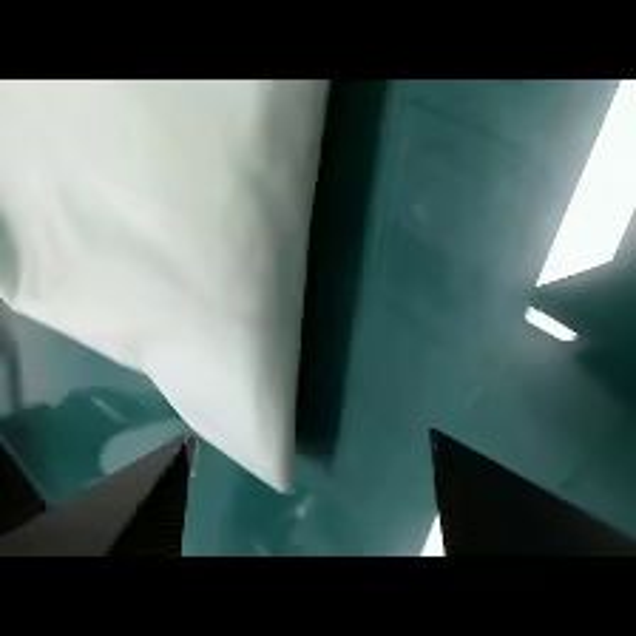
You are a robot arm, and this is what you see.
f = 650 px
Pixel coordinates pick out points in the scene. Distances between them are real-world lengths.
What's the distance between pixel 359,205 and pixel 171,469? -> Approximately 11.2cm
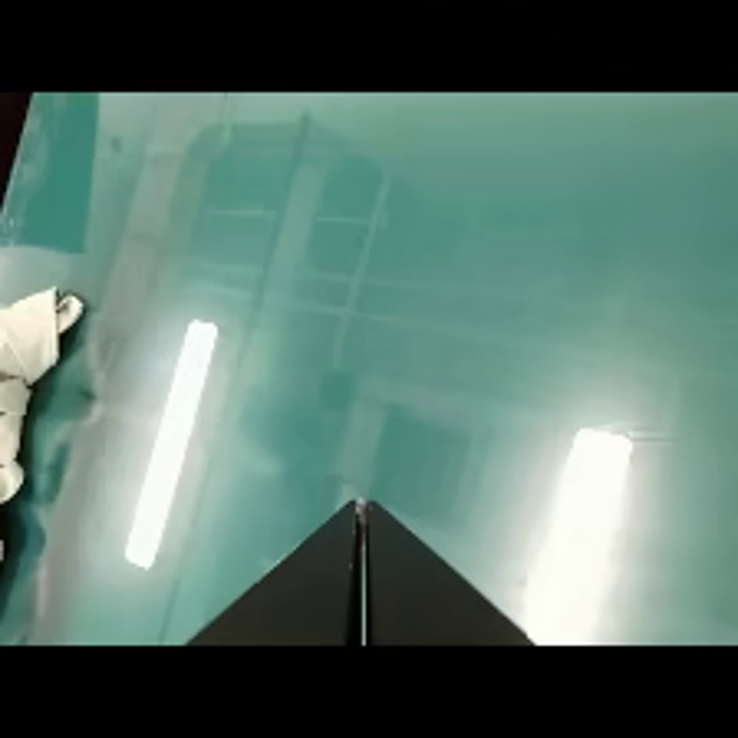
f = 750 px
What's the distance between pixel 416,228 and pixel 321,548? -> Approximately 41.1cm
